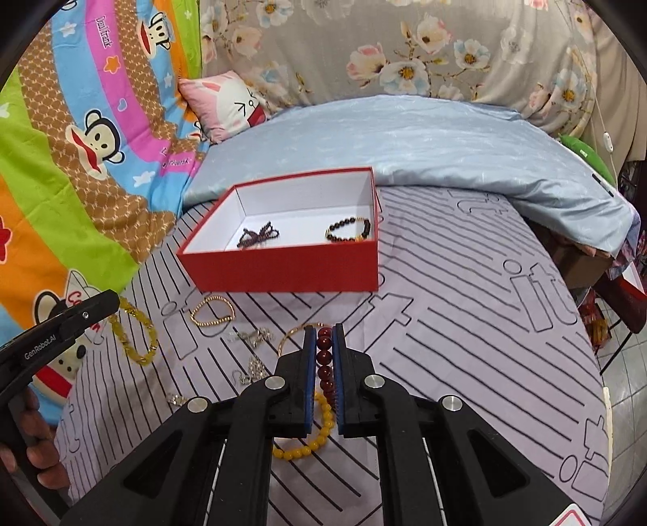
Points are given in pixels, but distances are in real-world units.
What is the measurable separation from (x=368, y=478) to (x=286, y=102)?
1.319 metres

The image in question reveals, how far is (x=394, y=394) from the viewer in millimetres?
65

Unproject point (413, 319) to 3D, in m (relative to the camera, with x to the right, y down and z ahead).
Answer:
(0.085, 0.045, 0.227)

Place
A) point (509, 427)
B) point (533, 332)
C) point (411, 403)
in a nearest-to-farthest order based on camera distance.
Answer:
1. point (411, 403)
2. point (509, 427)
3. point (533, 332)

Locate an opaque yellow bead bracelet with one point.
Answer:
[312,438]

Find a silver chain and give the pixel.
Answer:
(256,370)

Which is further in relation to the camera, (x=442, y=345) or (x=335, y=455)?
(x=442, y=345)

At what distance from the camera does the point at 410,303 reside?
0.789 ft

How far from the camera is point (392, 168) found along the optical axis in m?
0.400

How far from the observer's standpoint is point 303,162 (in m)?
0.482

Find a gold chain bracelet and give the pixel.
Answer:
(213, 310)

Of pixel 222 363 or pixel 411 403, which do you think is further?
pixel 222 363

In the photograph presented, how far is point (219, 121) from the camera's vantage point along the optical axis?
804mm

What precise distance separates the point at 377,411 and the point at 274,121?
110.7cm

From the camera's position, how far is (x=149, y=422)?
0.584 ft

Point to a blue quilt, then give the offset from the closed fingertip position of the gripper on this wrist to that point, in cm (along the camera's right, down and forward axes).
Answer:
(404, 138), offset (19.4, -36.4, 39.9)

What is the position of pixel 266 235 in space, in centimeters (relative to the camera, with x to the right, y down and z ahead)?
(-8.4, -5.3, 35.5)

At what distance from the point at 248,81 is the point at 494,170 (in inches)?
45.15

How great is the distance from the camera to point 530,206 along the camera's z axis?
1.166 feet

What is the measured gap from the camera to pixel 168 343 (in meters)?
0.250

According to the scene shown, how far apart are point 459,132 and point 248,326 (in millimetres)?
709

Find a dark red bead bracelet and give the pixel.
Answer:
[324,360]
